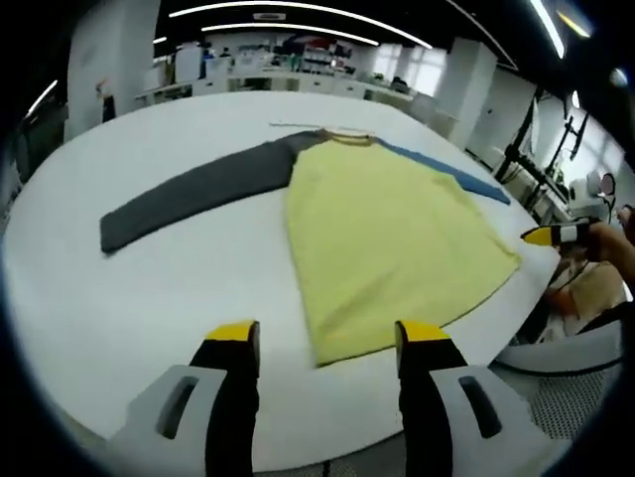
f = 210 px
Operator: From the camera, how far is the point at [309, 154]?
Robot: around 338 mm
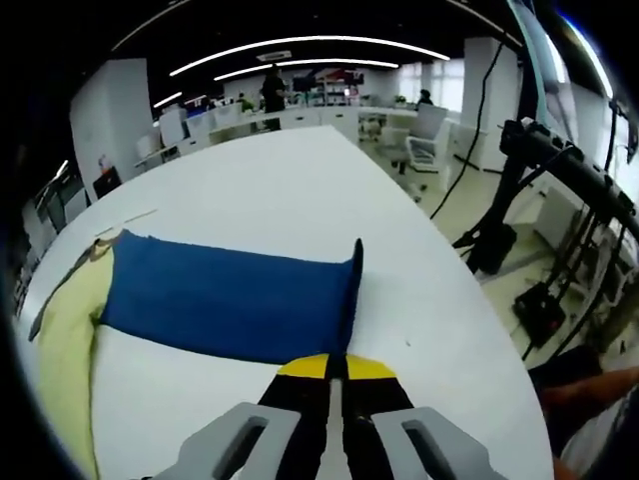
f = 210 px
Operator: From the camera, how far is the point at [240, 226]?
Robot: around 255 mm
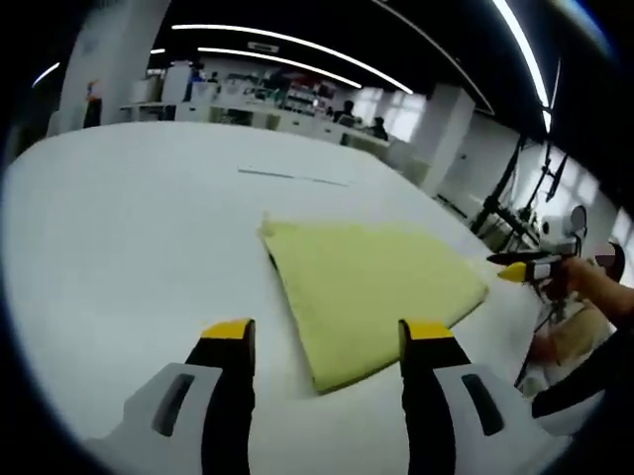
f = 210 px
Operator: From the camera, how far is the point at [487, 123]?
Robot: around 3364 mm
